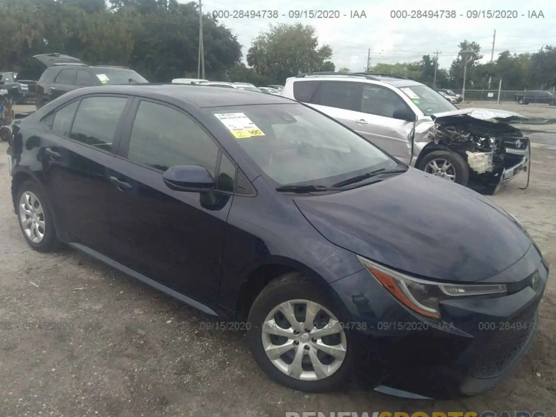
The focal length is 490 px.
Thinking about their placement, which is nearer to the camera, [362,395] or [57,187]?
[362,395]

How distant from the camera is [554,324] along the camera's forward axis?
358 centimetres

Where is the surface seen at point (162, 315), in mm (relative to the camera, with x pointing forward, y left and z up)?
(3653, 836, -780)

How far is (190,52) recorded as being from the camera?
46.0m

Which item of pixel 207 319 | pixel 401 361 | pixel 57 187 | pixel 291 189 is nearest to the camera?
pixel 401 361

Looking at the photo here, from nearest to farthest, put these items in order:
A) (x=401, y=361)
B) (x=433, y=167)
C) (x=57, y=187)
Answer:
(x=401, y=361) < (x=57, y=187) < (x=433, y=167)

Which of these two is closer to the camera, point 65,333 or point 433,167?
point 65,333

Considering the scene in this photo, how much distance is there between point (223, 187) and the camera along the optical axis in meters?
3.03

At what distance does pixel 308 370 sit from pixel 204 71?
46.2 metres

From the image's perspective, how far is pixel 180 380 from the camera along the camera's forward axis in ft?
9.64

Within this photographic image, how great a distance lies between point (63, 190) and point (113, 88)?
934 mm

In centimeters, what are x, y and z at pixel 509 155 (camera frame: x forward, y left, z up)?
(756, -359, 83)

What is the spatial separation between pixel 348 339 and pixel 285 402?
560mm

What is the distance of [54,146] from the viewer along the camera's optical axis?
423 cm

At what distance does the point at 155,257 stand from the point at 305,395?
54.2 inches

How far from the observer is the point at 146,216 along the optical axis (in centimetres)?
340

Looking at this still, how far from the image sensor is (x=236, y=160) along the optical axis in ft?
10.00

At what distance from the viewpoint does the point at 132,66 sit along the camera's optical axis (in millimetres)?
44800

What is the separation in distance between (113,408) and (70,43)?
1611 inches

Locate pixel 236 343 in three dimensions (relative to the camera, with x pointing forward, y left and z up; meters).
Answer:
(3.31, 0.27, -0.89)

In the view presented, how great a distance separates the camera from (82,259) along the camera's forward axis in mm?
4585

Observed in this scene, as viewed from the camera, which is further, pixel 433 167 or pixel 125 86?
pixel 433 167

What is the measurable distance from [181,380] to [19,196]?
284 centimetres
